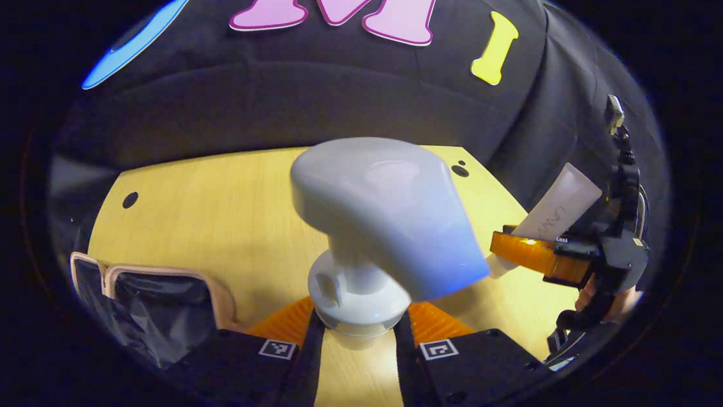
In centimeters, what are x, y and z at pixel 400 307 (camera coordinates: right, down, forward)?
(1.8, 5.6, 8.8)

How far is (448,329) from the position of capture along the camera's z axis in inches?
3.29

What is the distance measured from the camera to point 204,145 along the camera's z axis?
327 millimetres

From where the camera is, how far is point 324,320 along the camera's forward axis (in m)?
0.10

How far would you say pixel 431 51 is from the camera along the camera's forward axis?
28.4 cm

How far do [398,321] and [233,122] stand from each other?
1.363 feet

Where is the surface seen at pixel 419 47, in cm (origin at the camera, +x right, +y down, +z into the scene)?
(10.7, -33.0, 27.4)

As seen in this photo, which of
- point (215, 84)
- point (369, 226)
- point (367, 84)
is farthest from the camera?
point (367, 84)

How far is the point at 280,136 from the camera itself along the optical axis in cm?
38.7

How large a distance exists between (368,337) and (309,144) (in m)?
0.42

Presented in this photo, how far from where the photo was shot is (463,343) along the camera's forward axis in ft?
0.20

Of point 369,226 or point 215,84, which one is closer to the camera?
point 369,226

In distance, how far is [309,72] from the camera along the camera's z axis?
0.908 feet

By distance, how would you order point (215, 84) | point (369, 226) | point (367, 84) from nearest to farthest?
point (369, 226)
point (215, 84)
point (367, 84)

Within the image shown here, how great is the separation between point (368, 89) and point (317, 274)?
37.4 cm

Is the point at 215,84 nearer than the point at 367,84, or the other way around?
the point at 215,84

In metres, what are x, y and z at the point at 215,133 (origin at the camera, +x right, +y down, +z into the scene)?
(-0.286, -0.152, 0.313)

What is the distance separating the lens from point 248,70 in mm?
231

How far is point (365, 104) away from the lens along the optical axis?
1.213 feet

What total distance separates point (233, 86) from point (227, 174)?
0.685ft

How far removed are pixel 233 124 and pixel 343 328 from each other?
1.321 ft

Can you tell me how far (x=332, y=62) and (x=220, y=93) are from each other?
0.654 ft
